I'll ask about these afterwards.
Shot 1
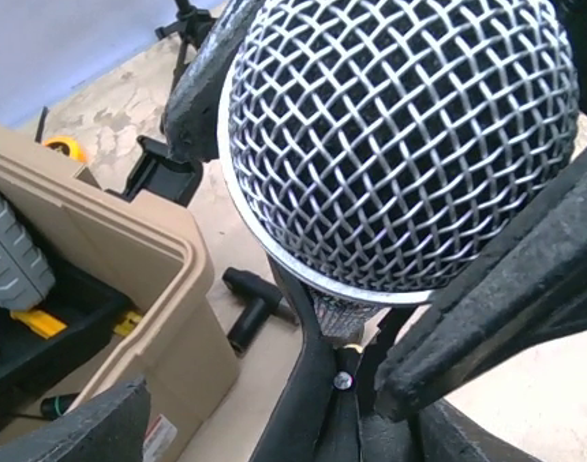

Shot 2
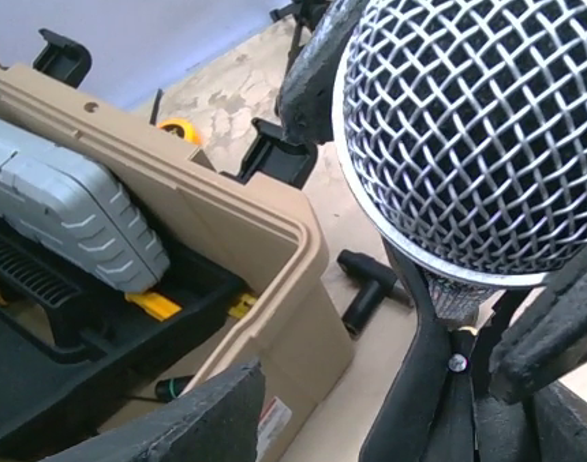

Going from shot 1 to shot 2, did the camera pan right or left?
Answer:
left
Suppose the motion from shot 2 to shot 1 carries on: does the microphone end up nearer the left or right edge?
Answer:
left
